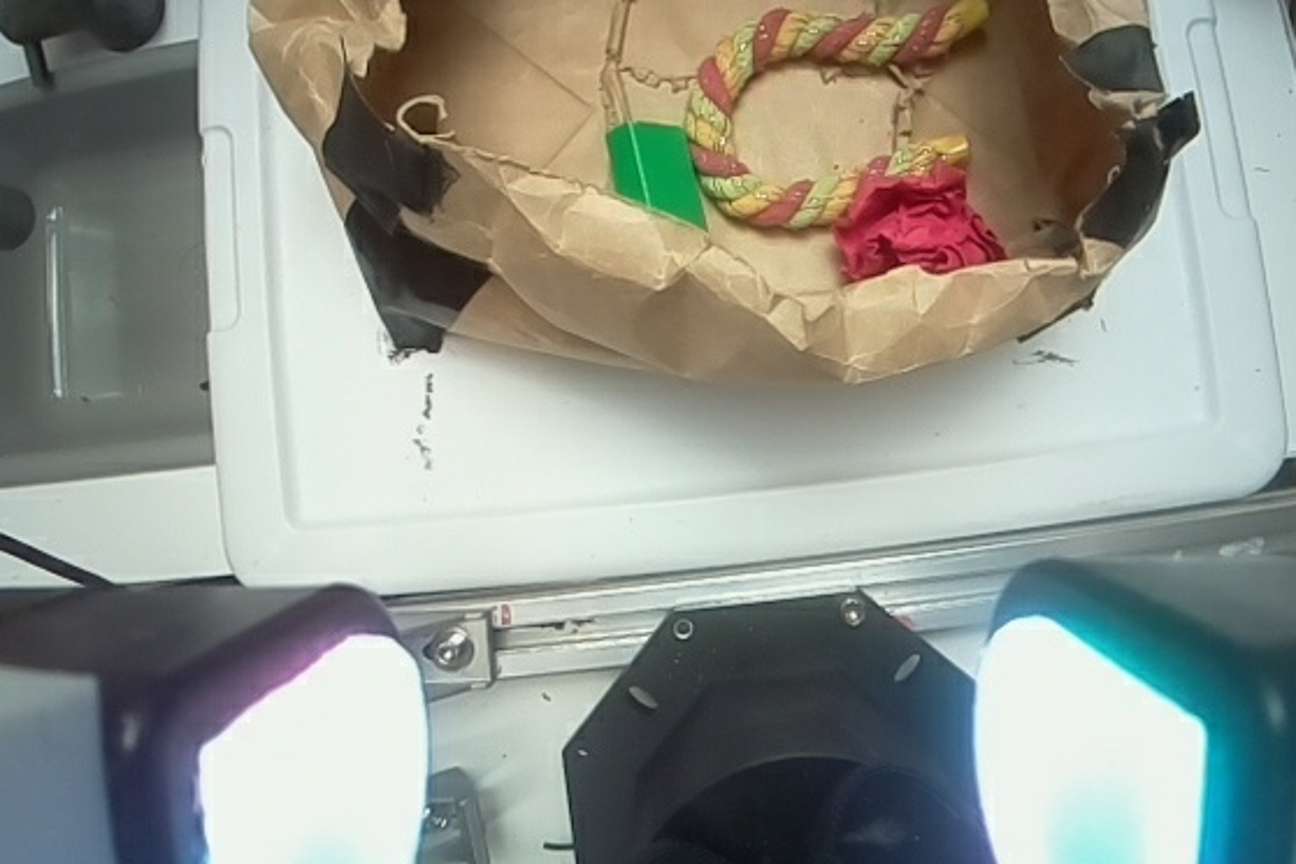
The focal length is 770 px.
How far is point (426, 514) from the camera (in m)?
0.29
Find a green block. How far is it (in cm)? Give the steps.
Location: (653, 166)
Edge pixels: (613, 183), (693, 170)
Size in the image = √((693 - 613)² + (183 - 170)²) = 81 px
True size ≈ 3.0 cm
Distance from the camera = focal length · true size / size in the image = 770 · 3.0 / 81 = 28.5 cm
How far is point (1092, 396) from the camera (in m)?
0.28
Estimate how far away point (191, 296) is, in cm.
29.8
